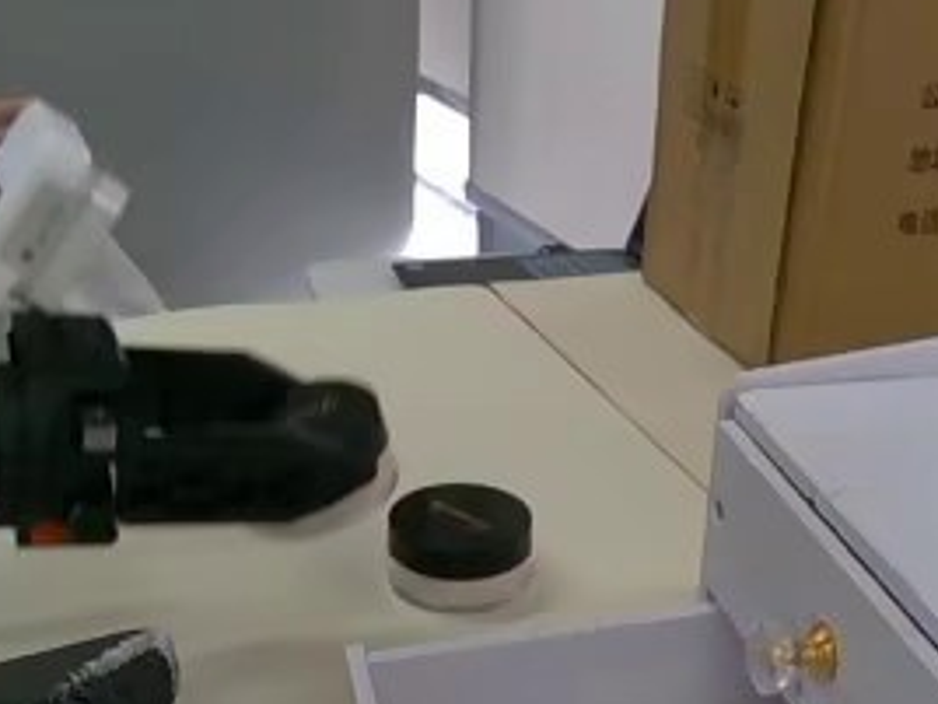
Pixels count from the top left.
Is the compact at x=460, y=541's width under 23 millimetres?
1) Yes
2) No

2) No

Looking at this photo, what's the depth of the compact at x=460, y=541?
1) 227 millimetres
2) 2094 millimetres
3) 475 millimetres
4) 998 millimetres

3) 475 millimetres

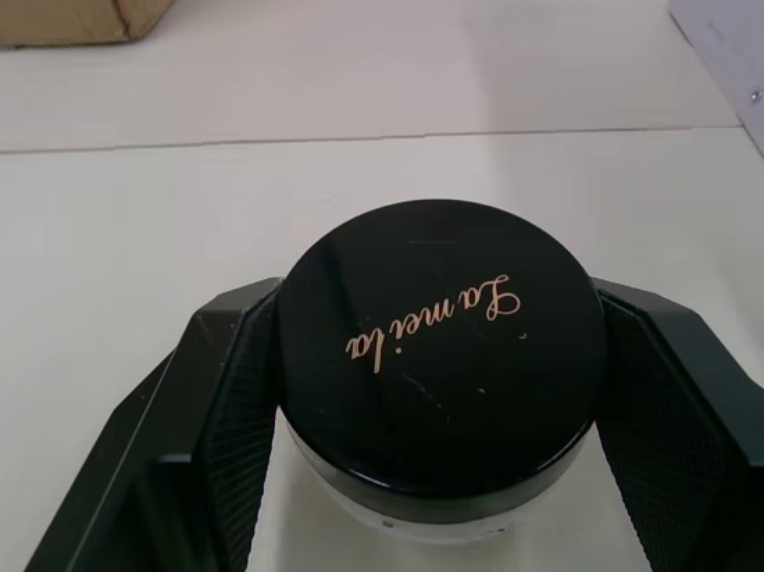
Looking at this photo, what's the depth of the compact at x=441, y=328?
1) 18 millimetres
2) 37 millimetres
3) 75 millimetres
4) 9 millimetres

3) 75 millimetres

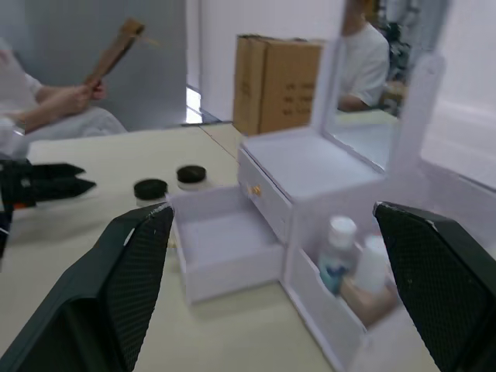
Looking at this photo, what's the depth of the white cap at x=343, y=228?
1) 257 millimetres
2) 124 millimetres

1) 257 millimetres

